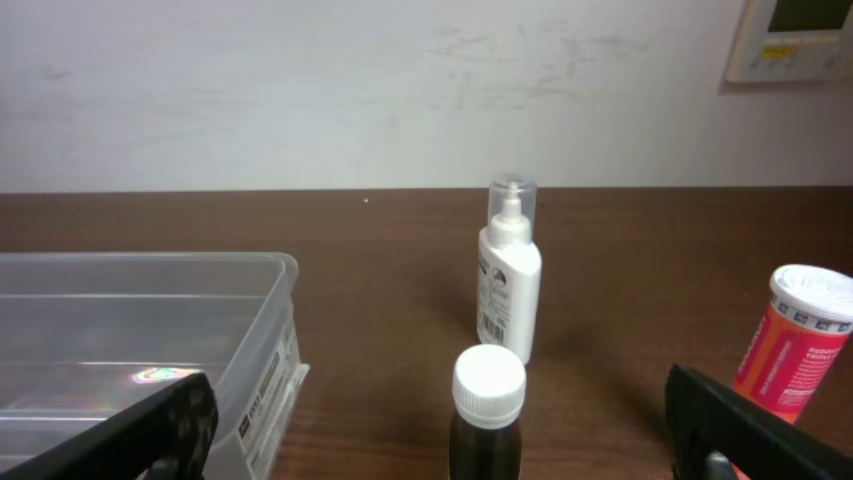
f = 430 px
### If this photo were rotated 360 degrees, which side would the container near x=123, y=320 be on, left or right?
Left

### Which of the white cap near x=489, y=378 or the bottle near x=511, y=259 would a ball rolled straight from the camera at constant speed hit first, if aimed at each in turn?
The white cap

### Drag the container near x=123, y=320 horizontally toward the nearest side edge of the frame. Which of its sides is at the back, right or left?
Right

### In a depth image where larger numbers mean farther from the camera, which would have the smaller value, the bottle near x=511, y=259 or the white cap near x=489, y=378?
The white cap

